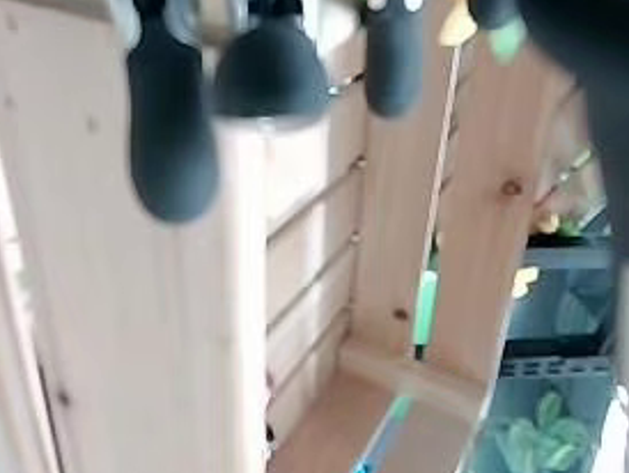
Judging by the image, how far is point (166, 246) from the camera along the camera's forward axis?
176 millimetres

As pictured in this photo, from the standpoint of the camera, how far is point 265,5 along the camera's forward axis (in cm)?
13.5

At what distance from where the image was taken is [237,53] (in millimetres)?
125

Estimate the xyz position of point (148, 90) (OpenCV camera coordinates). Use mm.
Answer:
(-28, -25, 126)

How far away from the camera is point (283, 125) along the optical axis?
0.128 m

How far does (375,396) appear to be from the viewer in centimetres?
72.4

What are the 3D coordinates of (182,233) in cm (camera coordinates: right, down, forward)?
(-3.1, -0.1, 17.1)

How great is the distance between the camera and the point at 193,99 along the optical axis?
0.416ft

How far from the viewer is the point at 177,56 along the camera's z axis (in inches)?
5.01

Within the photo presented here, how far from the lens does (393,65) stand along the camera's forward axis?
19.8 centimetres

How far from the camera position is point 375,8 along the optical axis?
0.594 feet

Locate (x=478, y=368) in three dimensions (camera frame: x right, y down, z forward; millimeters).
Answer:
(169, 136, 727)
